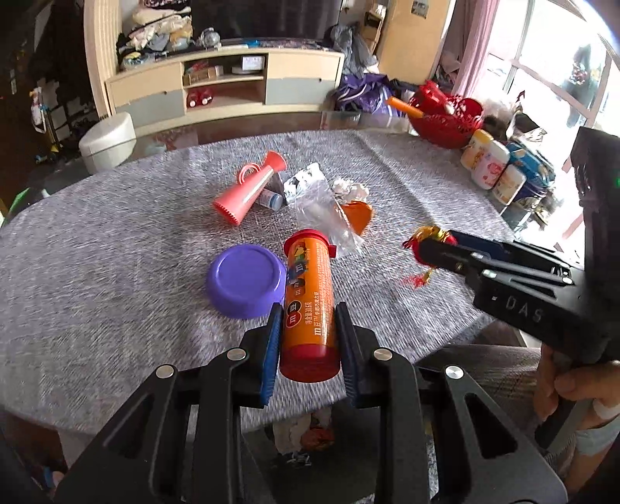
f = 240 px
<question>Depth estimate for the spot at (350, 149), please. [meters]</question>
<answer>approx. 0.387 m</answer>
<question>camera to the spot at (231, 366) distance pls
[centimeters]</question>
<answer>approx. 7.0 cm</answer>
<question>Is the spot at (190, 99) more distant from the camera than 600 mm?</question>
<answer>yes</answer>
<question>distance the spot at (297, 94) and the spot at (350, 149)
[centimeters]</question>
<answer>approx. 122.0 cm</answer>
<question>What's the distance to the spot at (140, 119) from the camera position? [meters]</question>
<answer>approx. 1.009 m</answer>
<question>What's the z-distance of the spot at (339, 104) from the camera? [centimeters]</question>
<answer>approx. 135.7 cm</answer>
